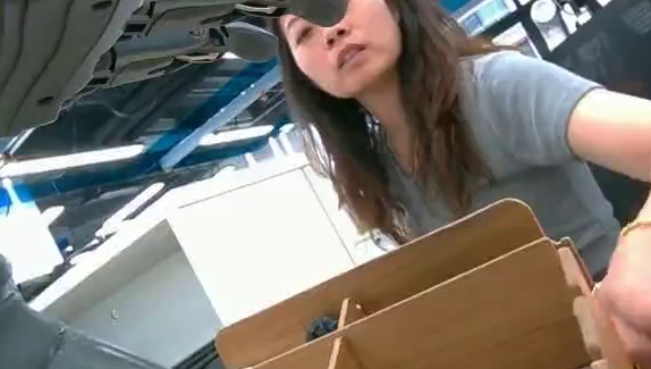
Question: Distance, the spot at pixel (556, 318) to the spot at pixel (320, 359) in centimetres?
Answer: About 9.4 cm

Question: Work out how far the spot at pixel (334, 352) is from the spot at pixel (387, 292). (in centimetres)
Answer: About 3.6 cm

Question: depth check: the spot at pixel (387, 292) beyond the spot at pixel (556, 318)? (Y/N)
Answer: Y

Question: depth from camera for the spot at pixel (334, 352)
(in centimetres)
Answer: About 20.0 cm

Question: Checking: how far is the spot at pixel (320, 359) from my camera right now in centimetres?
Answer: About 20.6 cm

